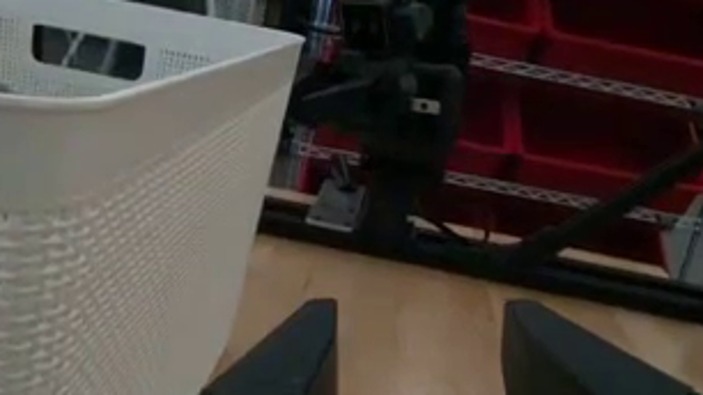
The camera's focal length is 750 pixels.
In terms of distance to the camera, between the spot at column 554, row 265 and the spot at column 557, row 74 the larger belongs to the spot at column 557, row 74.
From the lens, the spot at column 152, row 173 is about 21.9 cm away.
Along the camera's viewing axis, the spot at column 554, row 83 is 223.8 cm out.
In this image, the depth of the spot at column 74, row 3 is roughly 51.0 cm.
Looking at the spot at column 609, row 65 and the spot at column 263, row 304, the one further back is the spot at column 609, row 65.
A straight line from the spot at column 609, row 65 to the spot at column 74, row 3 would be 195.6 cm long.
